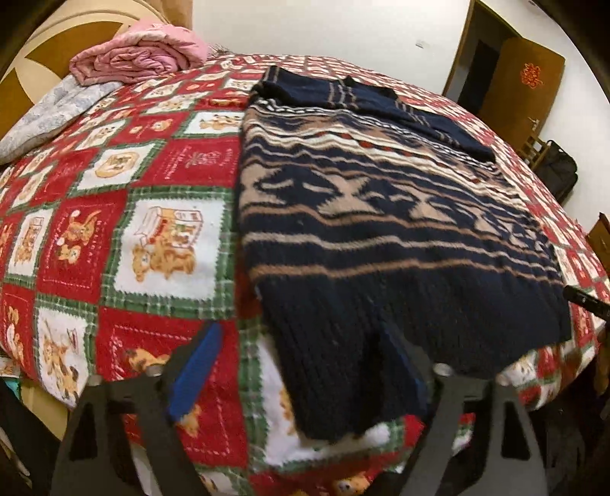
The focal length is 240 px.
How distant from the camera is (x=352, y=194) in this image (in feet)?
0.504

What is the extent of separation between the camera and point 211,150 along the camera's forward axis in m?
0.190

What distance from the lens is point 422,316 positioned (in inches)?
4.64

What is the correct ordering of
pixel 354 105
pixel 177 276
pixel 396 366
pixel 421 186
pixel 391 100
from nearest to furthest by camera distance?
pixel 396 366 → pixel 177 276 → pixel 421 186 → pixel 354 105 → pixel 391 100

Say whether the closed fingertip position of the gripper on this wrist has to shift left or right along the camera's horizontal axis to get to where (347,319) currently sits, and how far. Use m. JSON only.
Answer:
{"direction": "right", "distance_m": 0.024}

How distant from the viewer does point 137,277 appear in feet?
0.383

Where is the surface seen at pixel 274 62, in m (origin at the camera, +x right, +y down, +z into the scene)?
(-0.092, -0.769, 0.659)

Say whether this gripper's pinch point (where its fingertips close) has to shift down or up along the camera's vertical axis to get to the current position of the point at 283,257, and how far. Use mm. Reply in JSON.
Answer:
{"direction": "up", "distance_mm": 36}

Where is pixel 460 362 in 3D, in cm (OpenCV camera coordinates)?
(10.0, 6.3, 10.8)

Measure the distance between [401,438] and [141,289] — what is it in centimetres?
17.6

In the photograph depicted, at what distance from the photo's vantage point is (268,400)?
96 mm

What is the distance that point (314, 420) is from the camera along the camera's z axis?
9.0 cm

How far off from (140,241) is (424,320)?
0.182 m

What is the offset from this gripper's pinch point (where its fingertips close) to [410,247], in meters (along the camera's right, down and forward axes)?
(0.073, -0.043, 0.008)

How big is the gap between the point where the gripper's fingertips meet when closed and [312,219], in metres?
0.059

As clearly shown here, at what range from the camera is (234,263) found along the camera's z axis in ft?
0.422

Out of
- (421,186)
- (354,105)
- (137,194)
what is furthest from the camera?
(354,105)

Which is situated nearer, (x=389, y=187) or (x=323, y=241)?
(x=323, y=241)

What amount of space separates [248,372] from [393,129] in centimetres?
33.3

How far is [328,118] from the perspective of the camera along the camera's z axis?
0.235 m

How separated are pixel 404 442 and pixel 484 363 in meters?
0.074

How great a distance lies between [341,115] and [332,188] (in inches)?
5.84

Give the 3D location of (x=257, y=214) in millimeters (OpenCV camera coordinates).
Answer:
(-23, -25, 126)

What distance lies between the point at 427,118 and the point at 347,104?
22.9 cm

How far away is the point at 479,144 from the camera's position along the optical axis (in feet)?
1.077

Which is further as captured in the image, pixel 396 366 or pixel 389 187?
pixel 389 187
